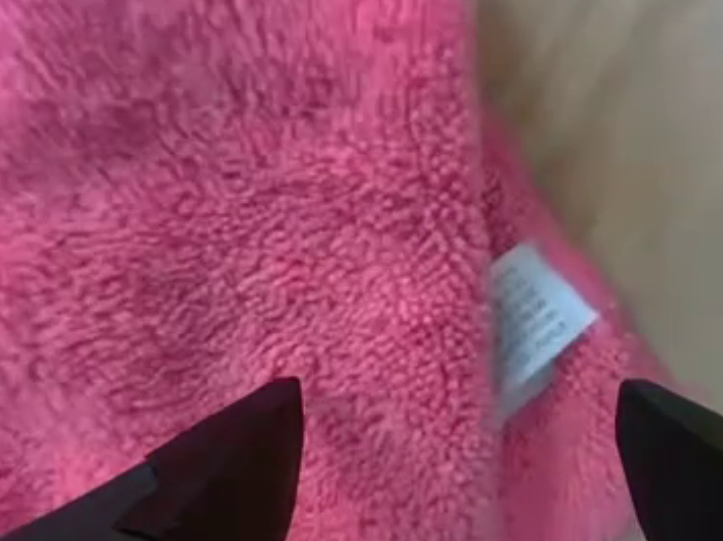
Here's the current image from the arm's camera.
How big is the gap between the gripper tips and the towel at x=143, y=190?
0.062 m in a straight line.
